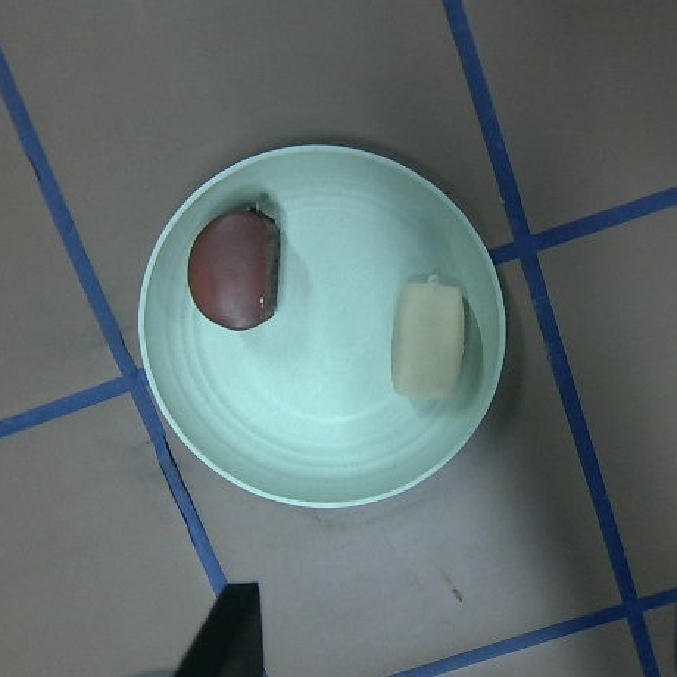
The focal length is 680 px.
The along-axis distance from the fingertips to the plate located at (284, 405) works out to 0.243 m.
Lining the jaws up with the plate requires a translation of 0.088 m to the left and 0.001 m up.
